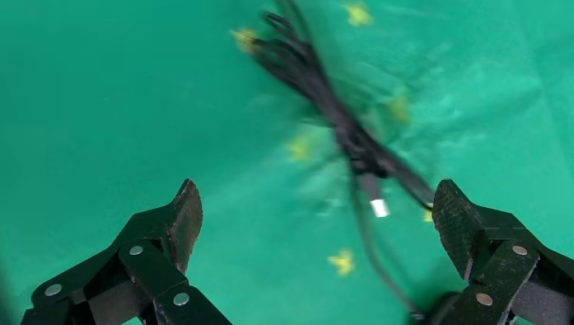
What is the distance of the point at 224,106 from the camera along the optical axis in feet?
0.64

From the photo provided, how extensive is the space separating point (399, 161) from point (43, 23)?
20.3 cm

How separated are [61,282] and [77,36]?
0.475 feet

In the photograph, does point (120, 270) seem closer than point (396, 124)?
Yes

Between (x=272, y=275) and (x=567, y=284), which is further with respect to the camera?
(x=272, y=275)

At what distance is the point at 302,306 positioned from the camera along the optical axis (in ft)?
0.65

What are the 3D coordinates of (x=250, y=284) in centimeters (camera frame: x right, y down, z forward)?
(-2.0, 6.6, 19.5)

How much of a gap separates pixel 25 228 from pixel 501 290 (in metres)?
0.20

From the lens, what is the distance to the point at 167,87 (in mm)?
192

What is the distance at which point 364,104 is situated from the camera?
20.6 centimetres

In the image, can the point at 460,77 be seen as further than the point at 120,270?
Yes

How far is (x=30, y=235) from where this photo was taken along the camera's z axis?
0.18 m

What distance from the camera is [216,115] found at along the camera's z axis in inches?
7.67

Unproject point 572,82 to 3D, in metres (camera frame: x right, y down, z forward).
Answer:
(0.185, -0.051, 0.228)

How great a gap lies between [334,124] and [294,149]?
27mm

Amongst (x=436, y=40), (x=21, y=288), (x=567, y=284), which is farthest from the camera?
(x=436, y=40)

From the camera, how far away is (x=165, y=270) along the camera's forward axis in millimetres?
90

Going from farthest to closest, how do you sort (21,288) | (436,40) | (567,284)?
(436,40) > (21,288) > (567,284)

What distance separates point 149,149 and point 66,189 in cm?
4.5

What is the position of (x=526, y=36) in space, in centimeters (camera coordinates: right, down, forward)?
(15.1, -7.9, 22.3)

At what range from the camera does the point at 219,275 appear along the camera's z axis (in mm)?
193

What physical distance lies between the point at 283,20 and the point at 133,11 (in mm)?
80

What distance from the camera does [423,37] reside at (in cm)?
21.3
